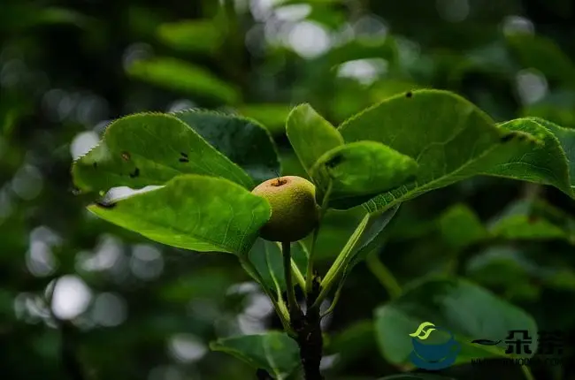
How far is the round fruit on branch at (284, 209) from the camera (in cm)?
86.9
